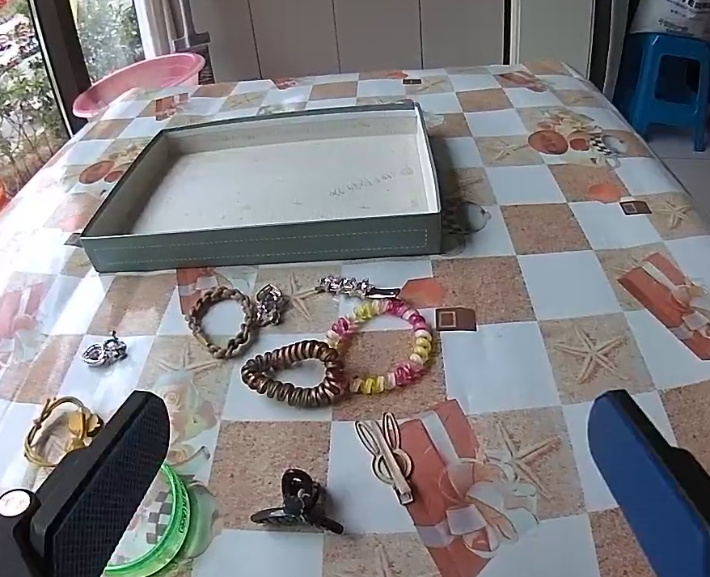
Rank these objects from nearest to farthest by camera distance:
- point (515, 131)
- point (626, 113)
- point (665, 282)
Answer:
point (665, 282)
point (515, 131)
point (626, 113)

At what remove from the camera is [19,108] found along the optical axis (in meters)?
1.053

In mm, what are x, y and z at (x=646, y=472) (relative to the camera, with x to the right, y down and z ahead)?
(53, 35, 76)

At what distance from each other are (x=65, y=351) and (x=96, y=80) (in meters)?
1.431

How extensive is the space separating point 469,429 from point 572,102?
468mm

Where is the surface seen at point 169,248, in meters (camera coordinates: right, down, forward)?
(-0.145, -0.030, 0.368)

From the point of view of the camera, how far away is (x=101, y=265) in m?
0.383

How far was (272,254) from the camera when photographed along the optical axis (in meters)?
0.369

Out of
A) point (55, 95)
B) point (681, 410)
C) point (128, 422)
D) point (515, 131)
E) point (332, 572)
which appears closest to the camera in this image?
point (128, 422)

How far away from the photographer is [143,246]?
0.366m

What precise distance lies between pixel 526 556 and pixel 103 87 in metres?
1.545

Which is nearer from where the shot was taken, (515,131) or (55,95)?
(515,131)

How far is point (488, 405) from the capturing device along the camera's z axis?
0.872ft

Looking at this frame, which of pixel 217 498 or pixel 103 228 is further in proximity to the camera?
pixel 103 228

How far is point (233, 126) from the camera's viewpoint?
20.39 inches

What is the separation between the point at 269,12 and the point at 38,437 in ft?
5.286

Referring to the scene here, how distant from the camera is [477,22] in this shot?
1.484m

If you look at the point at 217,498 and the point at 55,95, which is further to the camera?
the point at 55,95

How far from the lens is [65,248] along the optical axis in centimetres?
41.4

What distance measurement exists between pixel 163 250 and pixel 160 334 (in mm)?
74

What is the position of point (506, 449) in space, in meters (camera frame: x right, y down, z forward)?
(0.078, 0.085, 0.243)

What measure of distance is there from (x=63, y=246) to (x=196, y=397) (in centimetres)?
24.5

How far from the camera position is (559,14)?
51.84 inches
